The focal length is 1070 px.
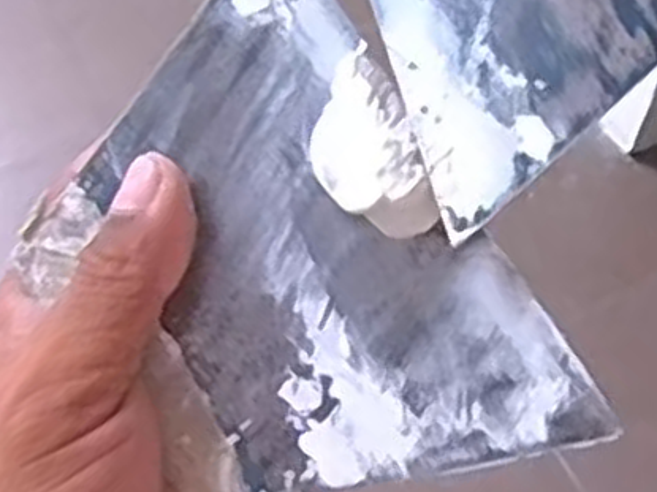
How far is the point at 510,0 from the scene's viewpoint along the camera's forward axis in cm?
23.2

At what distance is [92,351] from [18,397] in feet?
0.058

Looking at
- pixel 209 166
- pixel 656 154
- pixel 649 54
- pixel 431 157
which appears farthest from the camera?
pixel 656 154

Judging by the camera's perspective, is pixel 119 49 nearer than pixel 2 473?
No

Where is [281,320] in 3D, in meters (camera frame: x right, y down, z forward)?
(-0.011, 0.018, 0.255)

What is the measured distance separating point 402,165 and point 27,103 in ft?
2.333

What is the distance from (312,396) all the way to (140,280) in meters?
0.048

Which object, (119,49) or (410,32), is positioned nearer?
(410,32)

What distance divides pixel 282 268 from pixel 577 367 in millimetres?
72

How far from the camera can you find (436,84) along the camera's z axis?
0.240 metres

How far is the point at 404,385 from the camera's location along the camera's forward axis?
0.247 metres

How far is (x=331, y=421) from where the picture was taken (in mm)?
250

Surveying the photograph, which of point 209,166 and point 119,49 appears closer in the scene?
point 209,166

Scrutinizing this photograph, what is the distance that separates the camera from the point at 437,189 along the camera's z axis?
0.782 ft

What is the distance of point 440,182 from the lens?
238mm

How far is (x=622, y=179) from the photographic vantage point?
2.725 ft

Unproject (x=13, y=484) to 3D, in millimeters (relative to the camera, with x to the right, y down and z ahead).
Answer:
(-66, 50, 230)

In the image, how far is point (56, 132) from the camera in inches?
34.66

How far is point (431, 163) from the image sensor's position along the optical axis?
0.240 meters

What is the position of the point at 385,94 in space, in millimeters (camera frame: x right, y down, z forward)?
(13, -35, 249)

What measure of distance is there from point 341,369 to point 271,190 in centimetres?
4.6

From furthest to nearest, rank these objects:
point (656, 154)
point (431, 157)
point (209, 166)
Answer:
point (656, 154)
point (209, 166)
point (431, 157)

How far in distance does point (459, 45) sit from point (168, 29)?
727 millimetres
